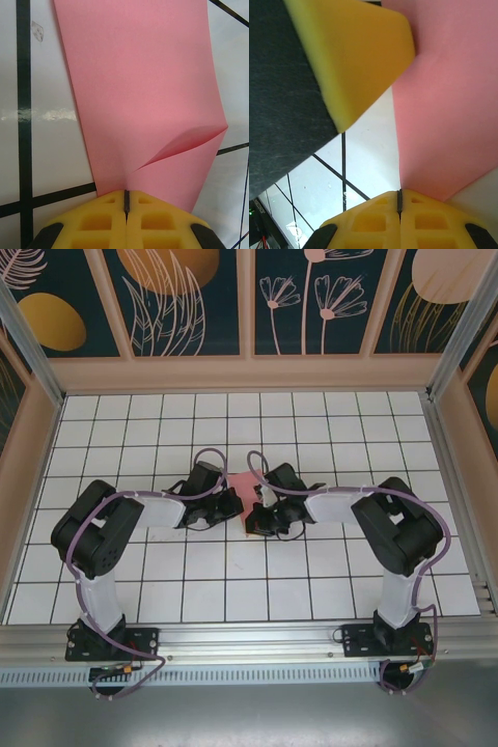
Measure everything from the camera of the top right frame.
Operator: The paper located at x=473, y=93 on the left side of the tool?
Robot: No.
